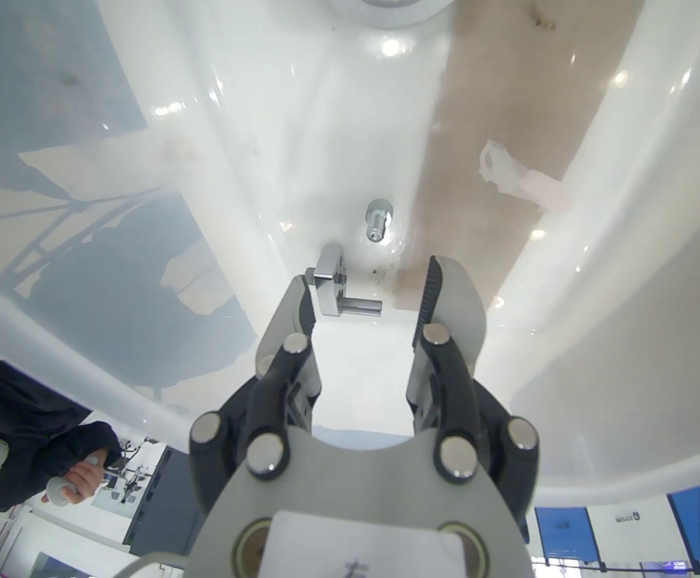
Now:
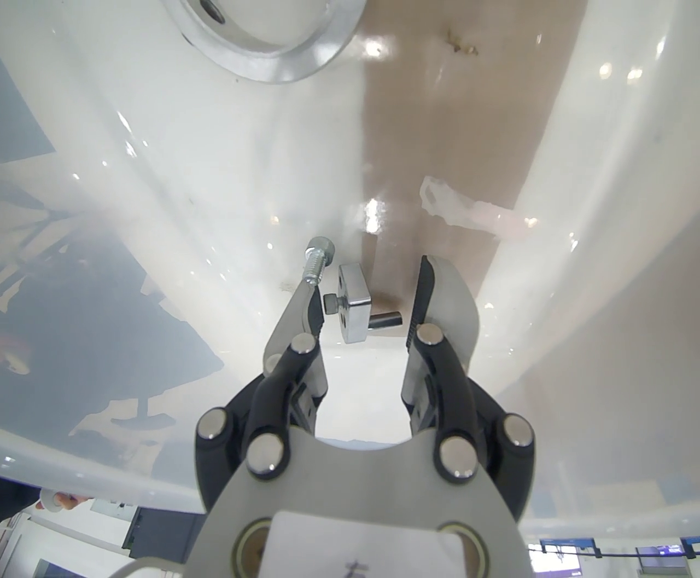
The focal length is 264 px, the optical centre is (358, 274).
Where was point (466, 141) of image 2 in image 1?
[531, 109]
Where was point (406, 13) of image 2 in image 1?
out of view
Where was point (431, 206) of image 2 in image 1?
[487, 171]
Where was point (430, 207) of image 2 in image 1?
[486, 172]
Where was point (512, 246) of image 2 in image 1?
[554, 219]
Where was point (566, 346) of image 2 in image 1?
[588, 326]
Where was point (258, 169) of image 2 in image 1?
[331, 124]
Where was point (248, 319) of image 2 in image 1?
hidden
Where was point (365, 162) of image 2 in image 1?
[435, 123]
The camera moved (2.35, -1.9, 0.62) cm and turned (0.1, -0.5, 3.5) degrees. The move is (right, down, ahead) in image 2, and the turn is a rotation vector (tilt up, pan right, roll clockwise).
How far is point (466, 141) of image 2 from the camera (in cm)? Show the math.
Same point in image 1: (531, 109)
Lens distortion: small
With the camera's turn undone = (531, 109) rotated by (-0.1, 0.5, -3.5) degrees = (524, 98)
Shift in x = 524 − 466 = 58 px
Pixels from centre = 524 − 358 = 166 px
Depth = (focal length × move right − pixels from centre × move ahead) ÷ shift = (264 × 2.35 − 166 × 0.62) ÷ 58 = (620.4 − 102.92) ÷ 58 = 517.48 ÷ 58 = 8.9 cm
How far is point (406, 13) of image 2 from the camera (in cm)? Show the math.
Same point in image 1: out of view, so can't triangulate
Estimated depth ≈ 6.3 cm
